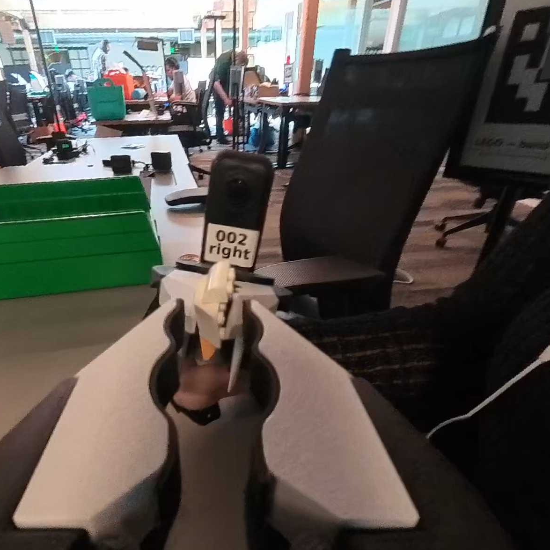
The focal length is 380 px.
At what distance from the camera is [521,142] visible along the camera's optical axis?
30.07 inches

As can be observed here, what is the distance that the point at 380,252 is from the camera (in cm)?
79.2

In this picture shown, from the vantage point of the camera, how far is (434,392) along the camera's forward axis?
0.34 m

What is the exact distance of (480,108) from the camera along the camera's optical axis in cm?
79.5

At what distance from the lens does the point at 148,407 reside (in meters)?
0.08

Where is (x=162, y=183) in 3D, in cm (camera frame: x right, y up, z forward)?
(-39.6, 29.9, 131.3)

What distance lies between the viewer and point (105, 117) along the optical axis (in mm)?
3667

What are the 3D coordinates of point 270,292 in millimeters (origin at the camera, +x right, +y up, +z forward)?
(-4, -12, 212)

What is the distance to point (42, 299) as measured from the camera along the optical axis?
0.45m

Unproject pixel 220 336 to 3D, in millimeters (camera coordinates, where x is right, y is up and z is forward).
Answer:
(-22, -24, 138)

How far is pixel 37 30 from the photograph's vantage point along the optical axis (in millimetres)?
4994

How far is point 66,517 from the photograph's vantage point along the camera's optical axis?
0.05 meters
